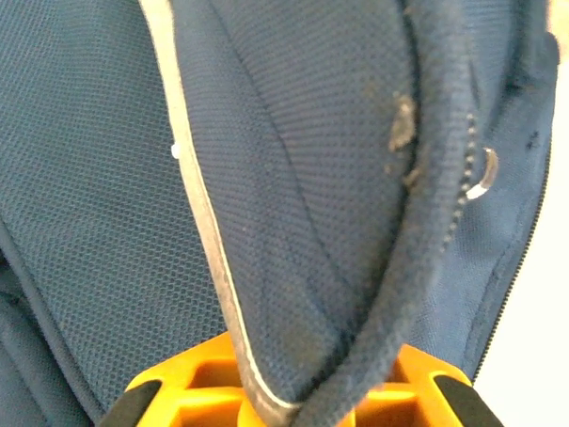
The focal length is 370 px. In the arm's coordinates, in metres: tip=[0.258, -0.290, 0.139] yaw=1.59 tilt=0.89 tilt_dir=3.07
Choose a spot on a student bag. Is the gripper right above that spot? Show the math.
Student bag: pixel (303, 164)
Spot straight below the gripper: (292, 332)
Gap right in the picture ≈ -0.004 m
Gap up in the picture ≈ 0.024 m
Picture right, in the arm's axes = (cos(yaw), sin(yaw)) = (cos(1.59), sin(1.59)) = (-0.019, 1.000)
Picture up, in the arm's axes = (-sin(yaw), cos(yaw)) = (-1.000, -0.019)
Move = gap right · picture right + gap up · picture up = -0.004 · (-0.019, 1.000) + 0.024 · (-1.000, -0.019) = (-0.024, -0.004) m
New position = tip + move = (0.258, -0.290) + (-0.024, -0.004) = (0.234, -0.294) m
Length of the move = √((-0.024)² + (-0.004)²) = 0.024 m
Lined up (within 0.02 m)? 0.024 ≥ 0.02, so no
